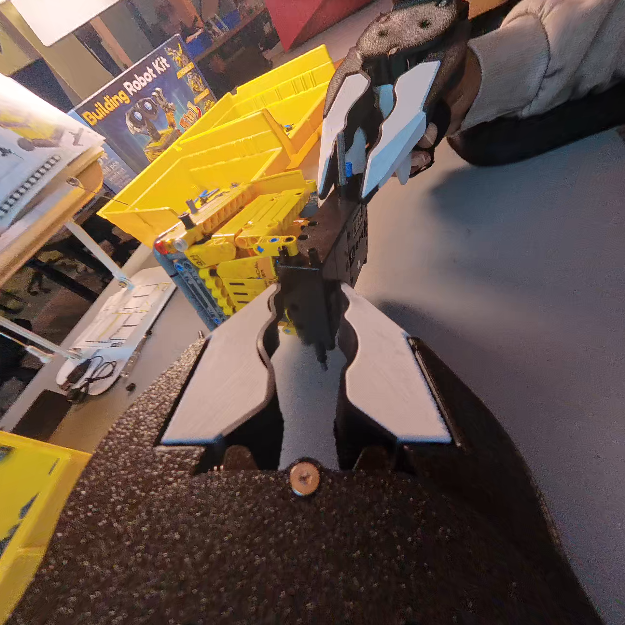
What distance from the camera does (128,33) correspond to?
0.511 m

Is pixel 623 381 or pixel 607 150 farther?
pixel 607 150

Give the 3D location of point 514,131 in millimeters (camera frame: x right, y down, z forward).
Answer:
(196, -175, 254)

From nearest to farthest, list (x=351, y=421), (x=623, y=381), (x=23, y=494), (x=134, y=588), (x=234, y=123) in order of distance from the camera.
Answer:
(x=134, y=588)
(x=351, y=421)
(x=623, y=381)
(x=23, y=494)
(x=234, y=123)

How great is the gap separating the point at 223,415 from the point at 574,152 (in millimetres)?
354

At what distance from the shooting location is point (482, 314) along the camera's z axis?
19.1 cm

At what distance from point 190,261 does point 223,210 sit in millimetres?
44

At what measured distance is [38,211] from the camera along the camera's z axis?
293mm

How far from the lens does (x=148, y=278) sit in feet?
1.540

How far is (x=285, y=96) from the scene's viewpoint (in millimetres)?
564

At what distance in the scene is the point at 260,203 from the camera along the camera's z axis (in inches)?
7.20

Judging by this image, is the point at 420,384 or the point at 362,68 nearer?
the point at 420,384

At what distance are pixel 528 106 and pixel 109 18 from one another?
730mm

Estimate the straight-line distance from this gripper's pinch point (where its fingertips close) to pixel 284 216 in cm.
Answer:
4.7

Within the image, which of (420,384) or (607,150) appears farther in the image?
(607,150)

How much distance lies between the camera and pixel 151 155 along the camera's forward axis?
561 millimetres

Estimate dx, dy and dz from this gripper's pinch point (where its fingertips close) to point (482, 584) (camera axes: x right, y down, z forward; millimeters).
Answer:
(26, 56, -113)

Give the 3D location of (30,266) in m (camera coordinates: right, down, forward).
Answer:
(-1.619, -0.267, 1.507)

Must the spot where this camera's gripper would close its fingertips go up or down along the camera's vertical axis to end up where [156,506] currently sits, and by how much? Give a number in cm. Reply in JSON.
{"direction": "down", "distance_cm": 5.0}

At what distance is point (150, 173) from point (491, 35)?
56.5cm

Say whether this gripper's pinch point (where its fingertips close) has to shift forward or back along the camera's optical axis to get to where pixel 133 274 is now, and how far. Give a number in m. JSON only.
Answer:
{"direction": "forward", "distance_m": 0.366}

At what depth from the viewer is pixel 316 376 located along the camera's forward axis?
0.725ft

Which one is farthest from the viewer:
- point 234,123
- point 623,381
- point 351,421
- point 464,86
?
point 234,123

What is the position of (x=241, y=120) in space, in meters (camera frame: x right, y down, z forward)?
(-0.113, -0.303, 0.415)

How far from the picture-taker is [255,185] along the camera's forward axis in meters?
0.199

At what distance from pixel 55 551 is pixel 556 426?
20.1cm

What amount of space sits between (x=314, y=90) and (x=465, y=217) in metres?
0.468
